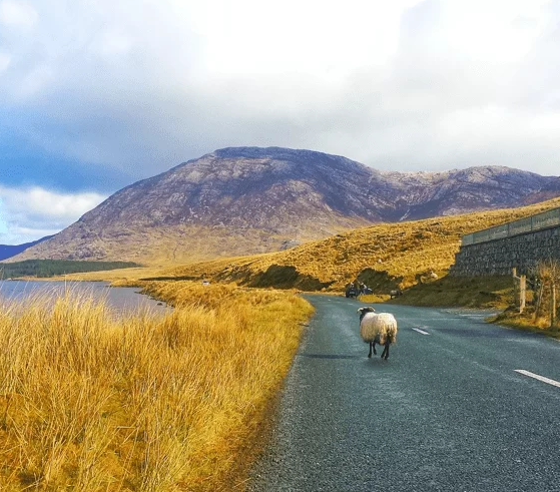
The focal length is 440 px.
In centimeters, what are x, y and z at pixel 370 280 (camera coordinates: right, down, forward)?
(1103, 419, 5395)

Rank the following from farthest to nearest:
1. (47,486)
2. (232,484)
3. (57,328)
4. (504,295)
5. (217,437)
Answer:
(504,295)
(57,328)
(217,437)
(232,484)
(47,486)

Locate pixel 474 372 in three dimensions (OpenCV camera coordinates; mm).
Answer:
(3692, 2402, 8339)

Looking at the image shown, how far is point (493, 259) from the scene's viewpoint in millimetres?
35974

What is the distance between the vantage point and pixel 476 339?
13.1 m

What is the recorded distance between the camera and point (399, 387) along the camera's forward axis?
7.28 m

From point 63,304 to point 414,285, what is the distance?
39.0m

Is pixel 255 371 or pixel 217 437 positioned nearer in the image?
pixel 217 437

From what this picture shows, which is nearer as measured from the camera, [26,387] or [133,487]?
[133,487]

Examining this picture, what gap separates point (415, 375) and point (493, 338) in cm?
645

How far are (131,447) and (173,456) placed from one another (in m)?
0.49

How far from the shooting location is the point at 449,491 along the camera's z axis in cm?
356

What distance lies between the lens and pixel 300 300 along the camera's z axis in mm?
30105

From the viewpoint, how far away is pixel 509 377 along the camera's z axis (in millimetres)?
7813

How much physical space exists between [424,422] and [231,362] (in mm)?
3406

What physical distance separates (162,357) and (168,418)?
2.28m

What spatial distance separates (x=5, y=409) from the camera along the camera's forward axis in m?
4.07

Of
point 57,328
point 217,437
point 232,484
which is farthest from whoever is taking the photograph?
point 57,328

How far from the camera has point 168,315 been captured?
424 inches

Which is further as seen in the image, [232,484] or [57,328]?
[57,328]

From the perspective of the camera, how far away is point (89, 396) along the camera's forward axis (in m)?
4.51

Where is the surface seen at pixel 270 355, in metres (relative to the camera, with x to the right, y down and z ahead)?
(-0.20, 2.40, 9.68)

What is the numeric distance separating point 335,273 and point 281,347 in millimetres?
53707
